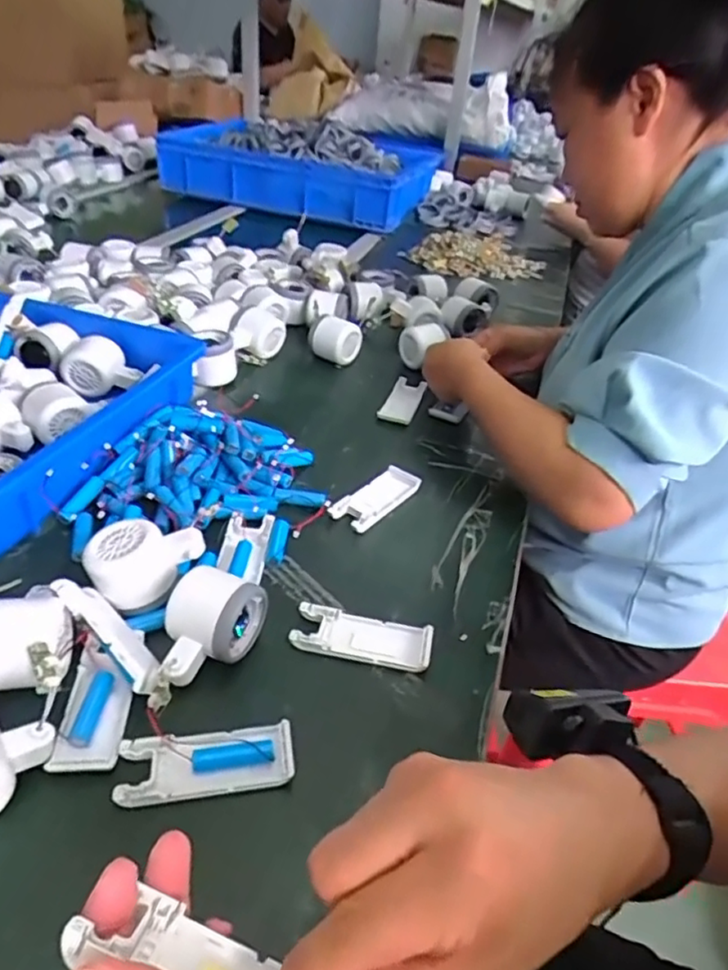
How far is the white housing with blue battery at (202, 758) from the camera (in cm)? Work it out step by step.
Edges: (112, 789), (294, 766)
Real span ≈ 11.4 cm
Apparent span = √((294 − 112)² + (789 − 766)²) = 183 px
Focal length ≈ 620 px
Distance from the camera = focal length × real span ÷ apparent span = 620 × 11.4 ÷ 183 = 38.6 cm
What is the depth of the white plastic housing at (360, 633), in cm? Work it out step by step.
Edges: (290, 631), (430, 658)
Real span ≈ 10.9 cm
Apparent span = √((430 − 290)² + (658 − 631)²) = 143 px
Distance from the camera = focal length × real span ÷ apparent span = 620 × 10.9 ÷ 143 = 47.3 cm
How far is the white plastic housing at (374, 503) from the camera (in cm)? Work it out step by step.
Edges: (333, 520), (400, 468)
Real span ≈ 8.4 cm
Apparent span = √((400 − 333)² + (520 − 468)²) = 85 px
Distance from the camera = focal length × real span ÷ apparent span = 620 × 8.4 ÷ 85 = 61.3 cm
